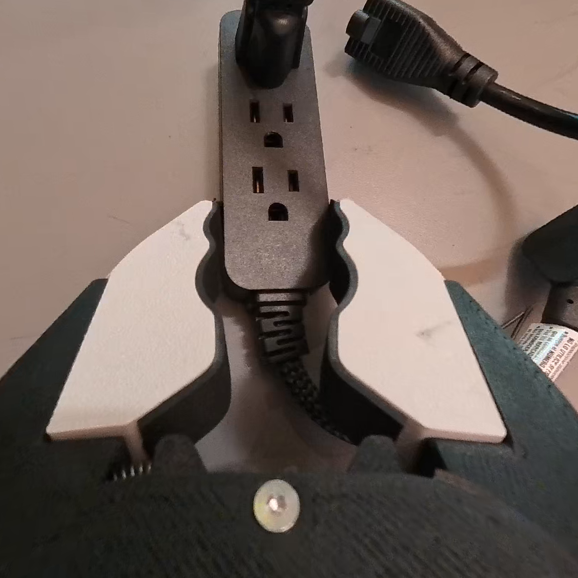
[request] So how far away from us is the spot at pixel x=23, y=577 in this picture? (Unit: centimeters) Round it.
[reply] Its depth is about 5 cm.
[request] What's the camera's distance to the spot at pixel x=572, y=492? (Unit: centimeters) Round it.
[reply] I'd estimate 6 cm.
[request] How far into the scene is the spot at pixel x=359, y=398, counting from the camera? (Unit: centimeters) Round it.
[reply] About 7 cm from the camera.
